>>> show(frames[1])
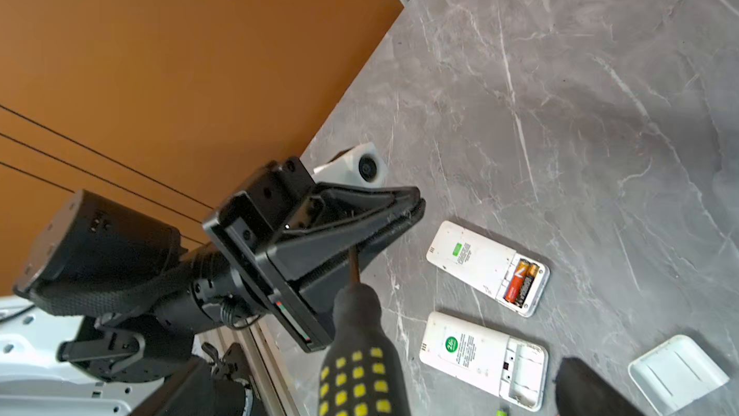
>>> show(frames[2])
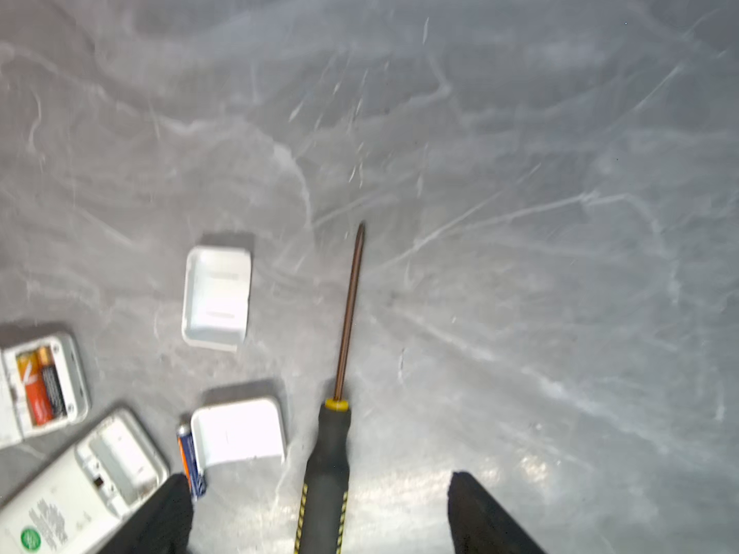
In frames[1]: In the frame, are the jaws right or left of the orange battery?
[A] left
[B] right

A

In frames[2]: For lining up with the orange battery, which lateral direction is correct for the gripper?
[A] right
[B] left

B

